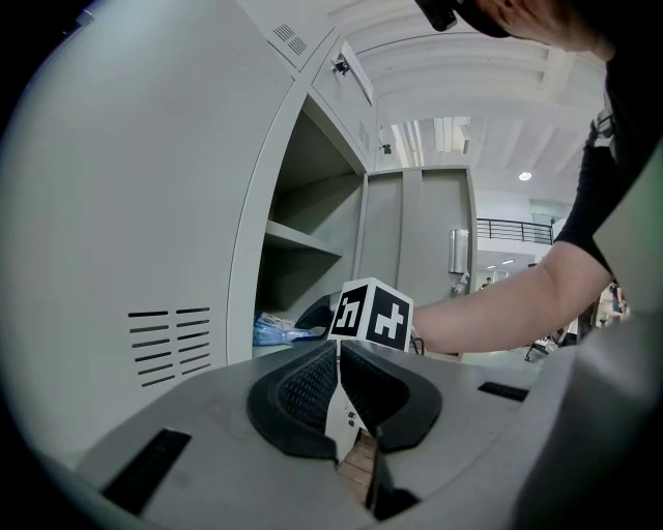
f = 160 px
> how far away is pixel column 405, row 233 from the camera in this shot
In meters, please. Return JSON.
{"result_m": 0.316}
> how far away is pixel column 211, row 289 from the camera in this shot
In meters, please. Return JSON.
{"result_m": 0.113}
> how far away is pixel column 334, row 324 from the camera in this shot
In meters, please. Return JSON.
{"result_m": 0.163}
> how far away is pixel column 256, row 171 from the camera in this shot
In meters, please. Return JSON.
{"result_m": 0.137}
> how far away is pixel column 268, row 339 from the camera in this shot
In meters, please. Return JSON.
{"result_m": 0.252}
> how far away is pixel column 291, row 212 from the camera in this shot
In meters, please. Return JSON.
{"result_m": 0.548}
